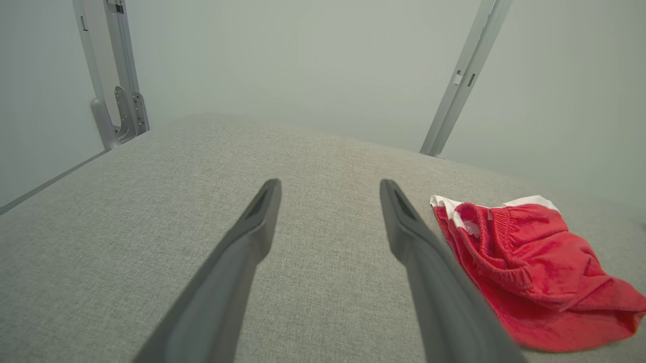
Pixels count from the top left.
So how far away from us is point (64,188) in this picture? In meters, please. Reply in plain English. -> The depth of point (64,188) is 0.238 m.
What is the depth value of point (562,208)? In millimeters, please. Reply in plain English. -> Point (562,208) appears at a camera distance of 356 mm.
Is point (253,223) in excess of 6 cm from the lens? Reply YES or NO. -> YES.
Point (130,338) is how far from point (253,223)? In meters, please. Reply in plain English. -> Between point (253,223) and point (130,338), the distance is 0.143 m.
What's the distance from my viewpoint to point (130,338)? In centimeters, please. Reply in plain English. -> The distance between the lens and point (130,338) is 14.7 cm.
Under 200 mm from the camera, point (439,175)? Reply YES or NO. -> NO.
